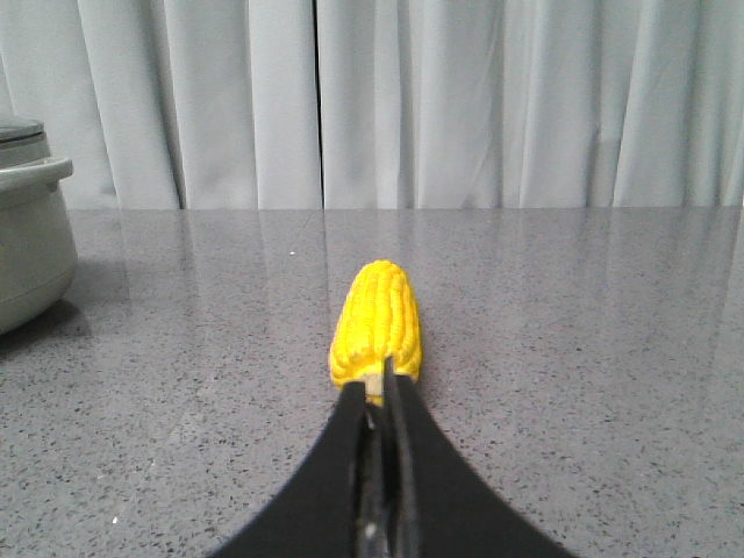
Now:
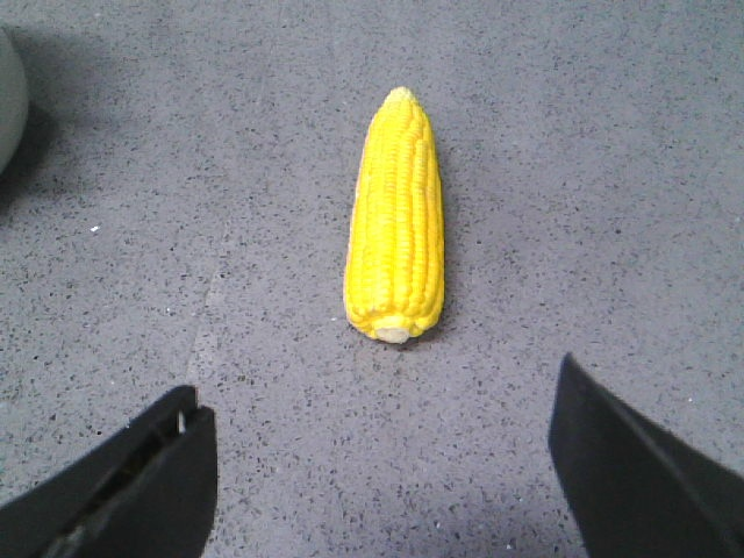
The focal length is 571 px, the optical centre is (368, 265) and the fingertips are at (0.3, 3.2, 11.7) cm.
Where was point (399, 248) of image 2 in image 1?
[379, 316]
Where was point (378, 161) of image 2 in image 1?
[362, 281]
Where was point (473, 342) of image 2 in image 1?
[454, 414]
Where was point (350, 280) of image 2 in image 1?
[335, 345]
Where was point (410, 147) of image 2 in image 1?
[389, 275]
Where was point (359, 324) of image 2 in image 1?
[342, 379]
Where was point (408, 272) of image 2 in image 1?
[387, 328]
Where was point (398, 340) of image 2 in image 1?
[378, 391]
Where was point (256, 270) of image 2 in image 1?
[248, 374]
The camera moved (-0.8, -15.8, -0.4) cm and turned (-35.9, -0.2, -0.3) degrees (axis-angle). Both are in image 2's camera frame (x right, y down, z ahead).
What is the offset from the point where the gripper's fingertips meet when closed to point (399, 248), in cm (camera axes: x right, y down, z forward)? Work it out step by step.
In image 1: (379, 316)
Lens distortion: small
Corrected for the turn = (379, 316) rotated by (35.9, 0.2, 0.3) degrees = (384, -75)
Parallax in y = -75 - 248 = -323 px
Pixels from centre = -75 - 265 = -340 px
Depth = (focal length * move down - pixels from centre * move ahead) / parallax = (571 * (-15.8) - (-340) * (-0.4)) / (-323) = (-9021.8 - 136) / (-323) = -9157.8 / (-323) = 28.4 cm
Right of the camera = (x - centre x) * depth / focal length = (399 - 368) * 28.4 / 571 = 1.5 cm
Down from the camera = (y - centre y) * depth / focal length = (248 - 265) * 28.4 / 571 = -0.8 cm
From the fingertips = (right, down, depth) - fingertips = (1.5, -0.8, 28.4) - (0.3, 3.2, 11.7) = (1.2, -4.0, 16.7) cm
Between the fingers? no
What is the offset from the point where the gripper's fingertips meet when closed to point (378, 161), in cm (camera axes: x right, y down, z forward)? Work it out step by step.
In image 1: (362, 281)
Lens distortion: small
Corrected for the turn = (362, 281) rotated by (35.9, 0.2, 0.3) degrees = (364, -124)
Parallax in y = -124 - 161 = -285 px
Pixels from centre = -124 - 265 = -389 px
Depth = (focal length * move down - pixels from centre * move ahead) / parallax = (571 * (-15.8) - (-389) * (-0.4)) / (-285) = (-9021.8 - 155.6) / (-285) = -9177.4 / (-285) = 32.2 cm
Right of the camera = (x - centre x) * depth / focal length = (378 - 368) * 32.2 / 571 = 0.6 cm
Down from the camera = (y - centre y) * depth / focal length = (161 - 265) * 32.2 / 571 = -5.9 cm
From the fingertips = (right, down, depth) - fingertips = (0.6, -5.9, 32.2) - (0.3, 3.2, 11.7) = (0.3, -9.1, 20.5) cm
Between the fingers? no
